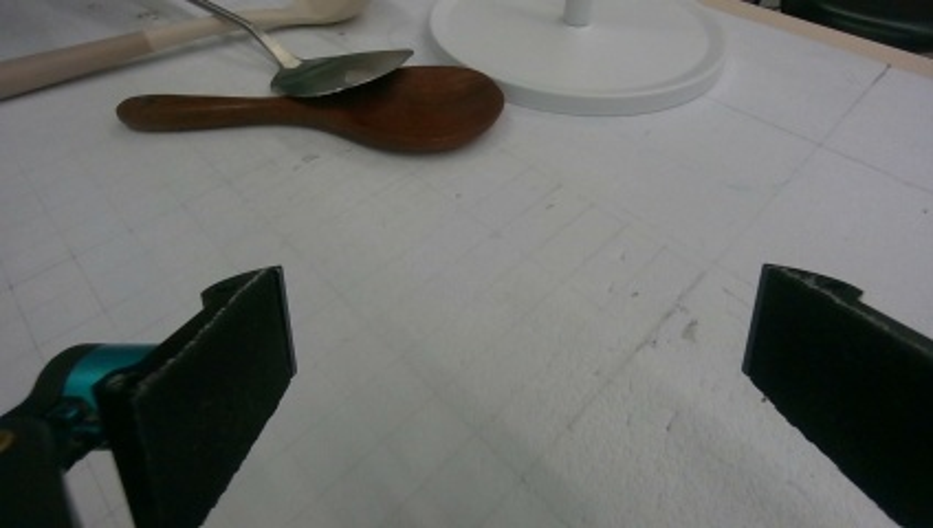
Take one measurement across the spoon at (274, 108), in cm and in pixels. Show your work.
Actual size: about 20.8 cm
Edge pixels: (117, 108), (500, 108)
Size in pixels = 500 - 117 = 383 px
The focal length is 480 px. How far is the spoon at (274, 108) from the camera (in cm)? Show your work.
Depth = focal length * actual size / size in pixels = 480 * 20.8 / 383 = 26.1 cm
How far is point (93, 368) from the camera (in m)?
0.07
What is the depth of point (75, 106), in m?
0.28
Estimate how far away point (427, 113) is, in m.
0.26
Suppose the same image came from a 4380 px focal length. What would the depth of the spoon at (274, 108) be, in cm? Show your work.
Depth = focal length * actual size / size in pixels = 4380 * 20.8 / 383 = 237.9 cm
